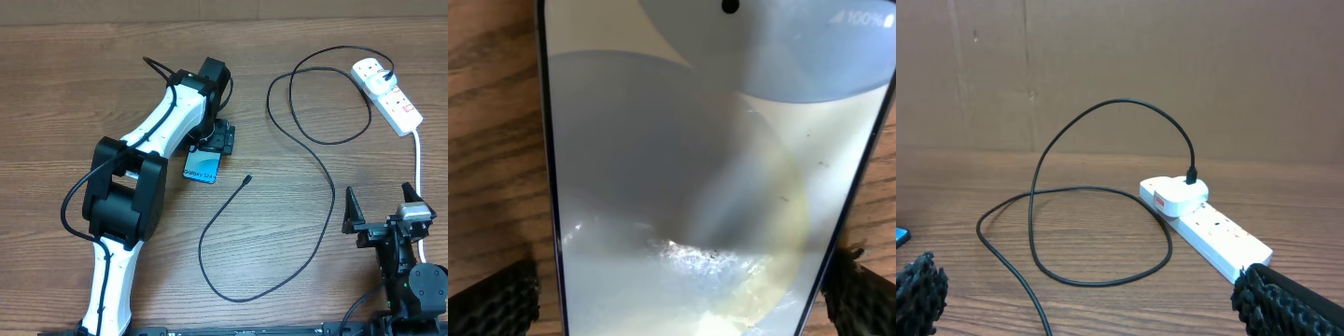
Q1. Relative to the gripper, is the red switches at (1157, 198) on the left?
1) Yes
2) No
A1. 2)

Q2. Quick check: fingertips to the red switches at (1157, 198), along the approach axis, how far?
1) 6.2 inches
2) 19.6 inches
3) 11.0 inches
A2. 3)

